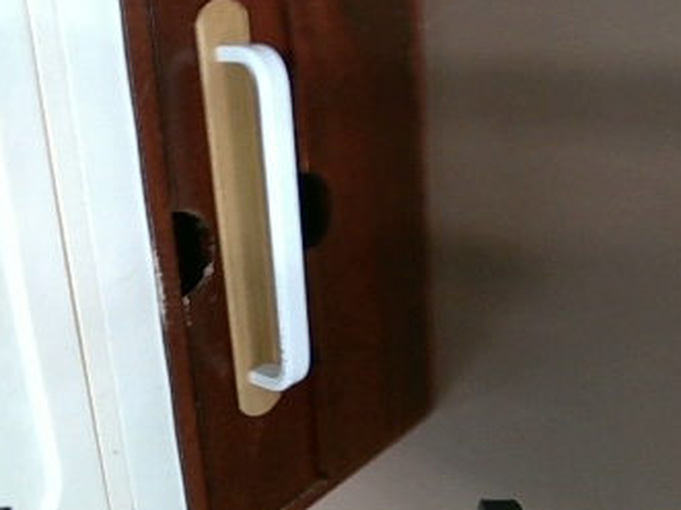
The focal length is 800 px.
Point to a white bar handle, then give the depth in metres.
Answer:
(278, 219), 0.363 metres

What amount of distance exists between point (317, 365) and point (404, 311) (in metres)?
0.082

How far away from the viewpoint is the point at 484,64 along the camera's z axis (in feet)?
1.455

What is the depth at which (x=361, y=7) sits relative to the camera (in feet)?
1.409

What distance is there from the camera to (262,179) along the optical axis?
390mm

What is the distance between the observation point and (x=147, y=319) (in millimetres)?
355

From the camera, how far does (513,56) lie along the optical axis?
431 millimetres

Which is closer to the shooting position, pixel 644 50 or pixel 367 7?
pixel 644 50

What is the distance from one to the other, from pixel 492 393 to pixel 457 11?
236 mm

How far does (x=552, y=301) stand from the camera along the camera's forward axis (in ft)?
1.523

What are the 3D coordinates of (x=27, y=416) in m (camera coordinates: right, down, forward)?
(-0.127, 0.065, 0.319)

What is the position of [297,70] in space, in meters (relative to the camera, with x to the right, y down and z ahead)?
(-0.022, -0.093, 0.400)

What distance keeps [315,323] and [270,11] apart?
6.70 inches

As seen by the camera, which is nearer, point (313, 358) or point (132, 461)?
point (132, 461)

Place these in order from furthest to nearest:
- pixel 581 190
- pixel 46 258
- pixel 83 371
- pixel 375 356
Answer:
pixel 375 356
pixel 581 190
pixel 83 371
pixel 46 258

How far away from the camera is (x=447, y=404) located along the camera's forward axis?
0.540m

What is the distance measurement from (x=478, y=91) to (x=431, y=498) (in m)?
0.294

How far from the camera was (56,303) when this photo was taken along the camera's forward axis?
319mm
